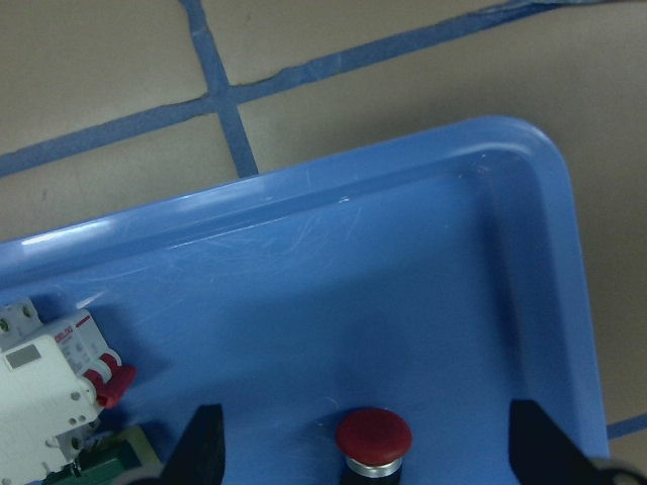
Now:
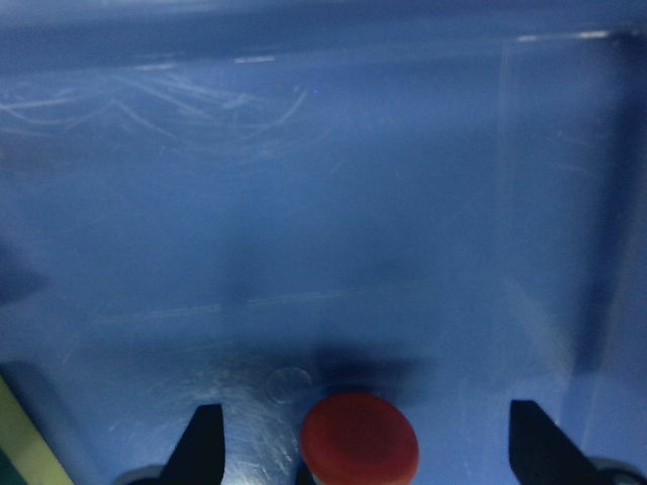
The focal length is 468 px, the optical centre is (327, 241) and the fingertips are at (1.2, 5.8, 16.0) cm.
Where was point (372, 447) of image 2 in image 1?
[375, 435]
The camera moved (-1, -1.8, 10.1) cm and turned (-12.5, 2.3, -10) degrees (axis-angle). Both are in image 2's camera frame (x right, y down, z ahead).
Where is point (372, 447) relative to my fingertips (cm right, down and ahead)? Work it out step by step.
Match in image 1: (375, 435)
Lens distortion: small
With the camera's turn undone = (375, 435) rotated by (12.5, -2.3, 10) degrees = (330, 327)
Parallax in y = 327 − 447 = -120 px
Pixels from centre = 327 − 241 = 86 px
Depth = (focal length × move down − pixels from centre × move ahead) ÷ parallax = (468 × (-1.8) − 86 × 10.1) ÷ (-120) = (-842.4 − 868.6) ÷ (-120) = -1711 ÷ (-120) = 14.3 cm
Right of the camera = (x − centre x) × depth ÷ focal length = (372 − 327) × 14.3 ÷ 468 = 1.4 cm
Down from the camera = (y − centre y) × depth ÷ focal length = (447 − 241) × 14.3 ÷ 468 = 6.3 cm
From the fingertips = (right, down, depth) − fingertips = (1.4, 6.3, 14.3) − (1.2, 5.8, 16.0) = (0.2, 0.5, -1.7) cm
Between the fingers? yes
